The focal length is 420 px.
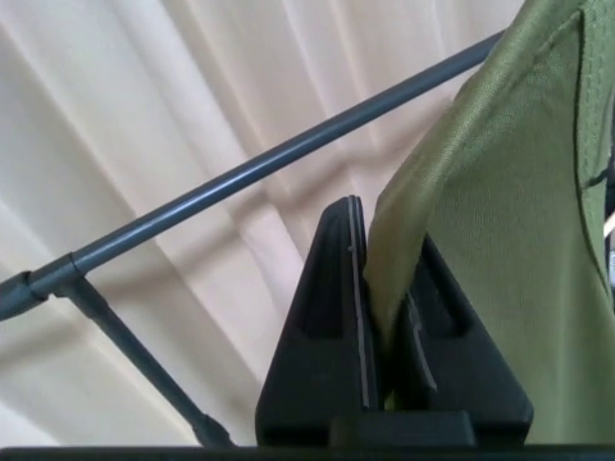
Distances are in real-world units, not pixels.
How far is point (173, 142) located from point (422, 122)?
379mm

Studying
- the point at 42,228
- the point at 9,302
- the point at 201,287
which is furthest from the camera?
the point at 201,287

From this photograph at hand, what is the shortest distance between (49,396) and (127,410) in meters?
0.135

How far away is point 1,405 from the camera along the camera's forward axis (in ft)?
1.881

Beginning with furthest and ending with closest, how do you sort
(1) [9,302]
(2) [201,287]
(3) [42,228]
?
(2) [201,287]
(3) [42,228]
(1) [9,302]

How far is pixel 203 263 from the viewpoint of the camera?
668 mm

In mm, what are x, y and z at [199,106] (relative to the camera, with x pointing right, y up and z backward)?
(-124, 142, -486)

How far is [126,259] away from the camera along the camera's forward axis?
59.3 cm

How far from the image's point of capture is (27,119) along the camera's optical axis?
1.606 ft

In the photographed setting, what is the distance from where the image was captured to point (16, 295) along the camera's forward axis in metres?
0.382

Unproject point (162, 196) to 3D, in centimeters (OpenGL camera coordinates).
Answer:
(-20.4, 4.8, -60.1)

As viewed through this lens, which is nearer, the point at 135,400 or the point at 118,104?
the point at 118,104

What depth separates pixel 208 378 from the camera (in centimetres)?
72.6

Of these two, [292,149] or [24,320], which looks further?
[24,320]

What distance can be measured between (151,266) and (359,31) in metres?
0.449

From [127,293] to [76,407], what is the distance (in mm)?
210

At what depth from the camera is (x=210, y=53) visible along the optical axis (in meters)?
0.529

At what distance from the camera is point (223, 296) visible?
70.7cm

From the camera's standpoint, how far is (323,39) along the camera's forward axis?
0.570m

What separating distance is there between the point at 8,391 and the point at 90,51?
448mm

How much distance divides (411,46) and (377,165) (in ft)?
0.610

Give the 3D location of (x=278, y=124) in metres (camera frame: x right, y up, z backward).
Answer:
(-0.043, 0.153, -0.609)
